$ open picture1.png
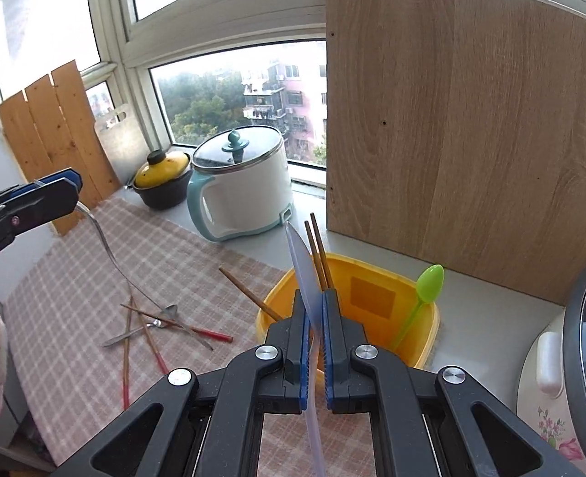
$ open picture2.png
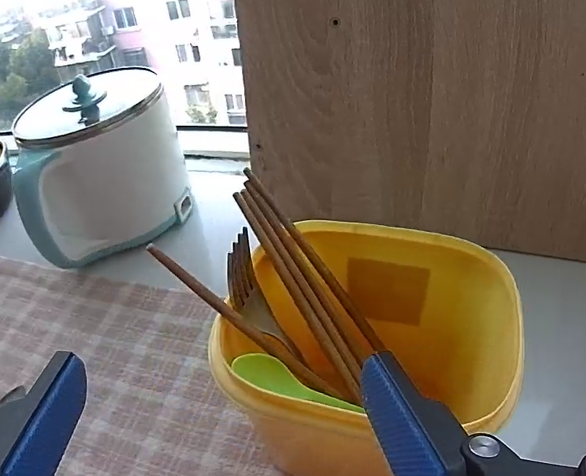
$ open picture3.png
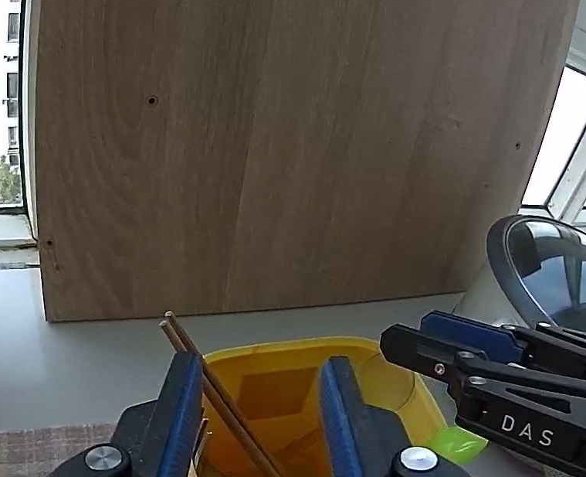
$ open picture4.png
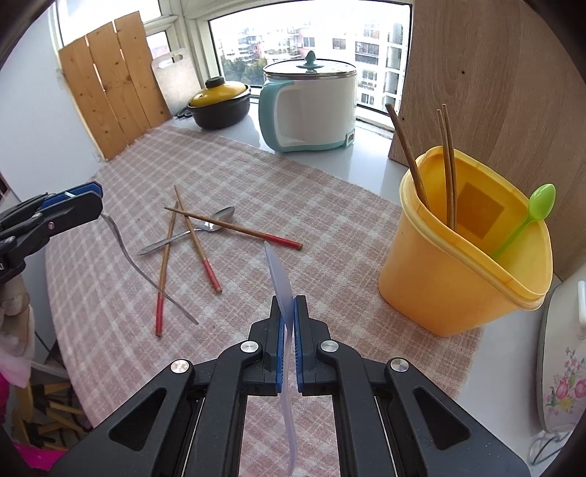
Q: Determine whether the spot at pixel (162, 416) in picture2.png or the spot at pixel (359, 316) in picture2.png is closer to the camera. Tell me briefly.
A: That would be the spot at pixel (359, 316) in picture2.png.
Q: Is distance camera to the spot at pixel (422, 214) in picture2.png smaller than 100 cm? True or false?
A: true
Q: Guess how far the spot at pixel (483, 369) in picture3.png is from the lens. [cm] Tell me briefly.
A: Around 17 cm.
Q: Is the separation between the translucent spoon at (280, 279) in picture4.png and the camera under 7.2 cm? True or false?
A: false
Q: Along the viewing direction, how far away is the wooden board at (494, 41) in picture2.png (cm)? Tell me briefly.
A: About 32 cm from the camera.
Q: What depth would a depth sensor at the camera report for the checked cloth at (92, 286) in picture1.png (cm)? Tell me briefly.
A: I'd estimate 48 cm.
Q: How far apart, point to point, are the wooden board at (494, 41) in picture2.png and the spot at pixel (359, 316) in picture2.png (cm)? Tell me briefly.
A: They're about 25 cm apart.
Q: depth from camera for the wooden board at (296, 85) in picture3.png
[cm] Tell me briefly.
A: Estimated at 38 cm.
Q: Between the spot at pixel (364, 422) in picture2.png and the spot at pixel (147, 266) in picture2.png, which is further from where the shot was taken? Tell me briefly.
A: The more distant is the spot at pixel (147, 266) in picture2.png.
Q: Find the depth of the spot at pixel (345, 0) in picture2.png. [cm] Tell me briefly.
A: Maybe 33 cm.
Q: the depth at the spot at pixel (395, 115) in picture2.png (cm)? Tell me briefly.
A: The depth is 38 cm.
